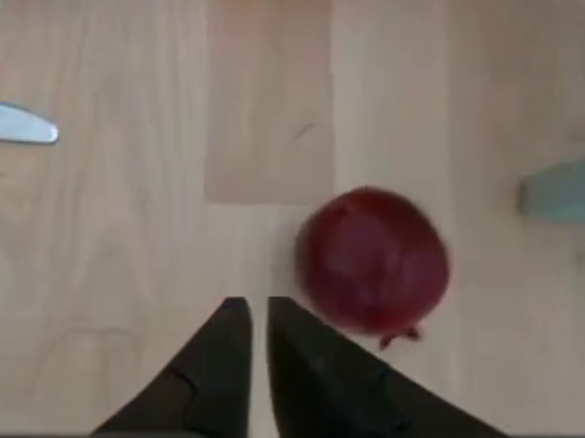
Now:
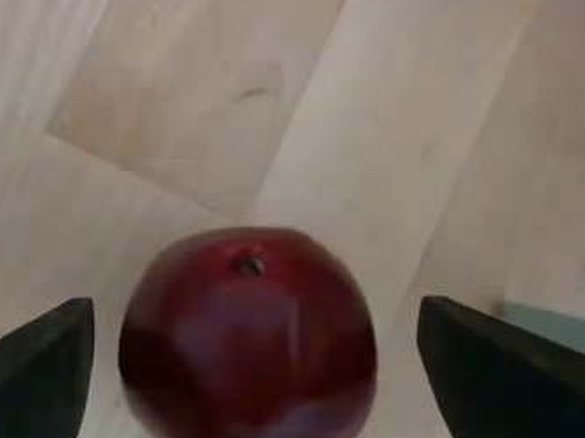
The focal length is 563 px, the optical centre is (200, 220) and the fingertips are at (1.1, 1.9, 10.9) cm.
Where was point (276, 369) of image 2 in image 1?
[379, 259]
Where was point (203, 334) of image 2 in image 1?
[337, 258]
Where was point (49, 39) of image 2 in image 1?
[186, 156]
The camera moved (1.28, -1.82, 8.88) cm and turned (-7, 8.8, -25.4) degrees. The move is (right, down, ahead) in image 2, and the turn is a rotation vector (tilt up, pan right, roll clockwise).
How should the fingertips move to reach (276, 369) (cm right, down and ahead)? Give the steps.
Same point in image 1: (379, 259)
Lens distortion: small
With the camera's turn undone = (379, 259) rotated by (7, -8.8, 25.4) degrees = (272, 244)
Disparity in y = 244 - 369 = -125 px
Pixels from centre = 244 - 220 = 24 px
Depth = (focal length · move down - pixels from centre · move ahead) / disparity = (563 · (-1.82) - 24 · 8.88) / (-125) = (-1024.66 - 213.12) / (-125) = -1237.78 / (-125) = 9.9 cm
Right of the camera = (x - centre x) · depth / focal length = (276 - 200) · 9.9 / 563 = 1.3 cm
Down from the camera = (y - centre y) · depth / focal length = (369 - 220) · 9.9 / 563 = 2.6 cm
From the fingertips = (right, down, depth) - fingertips = (1.3, 2.6, 9.9) - (1.1, 1.9, 10.9) = (0.2, 0.7, -1.0) cm
Between the fingers? yes
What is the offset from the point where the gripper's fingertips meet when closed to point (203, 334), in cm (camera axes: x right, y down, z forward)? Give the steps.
Same point in image 1: (337, 258)
Lens distortion: small
With the camera's turn undone = (337, 258) rotated by (7, -8.8, 25.4) degrees = (236, 226)
Disparity in y = 226 - 334 = -108 px
Pixels from centre = 226 - 220 = 6 px
Depth = (focal length · move down - pixels from centre · move ahead) / disparity = (563 · (-1.82) - 6 · 8.88) / (-108) = (-1024.66 - 53.28) / (-108) = -1077.94 / (-108) = 10.0 cm
Right of the camera = (x - centre x) · depth / focal length = (203 - 200) · 10.0 / 563 = 0.1 cm
Down from the camera = (y - centre y) · depth / focal length = (334 - 220) · 10.0 / 563 = 2.0 cm
From the fingertips = (right, down, depth) - fingertips = (0.1, 2.0, 10.0) - (1.1, 1.9, 10.9) = (-1.0, 0.1, -0.9) cm
Between the fingers? yes
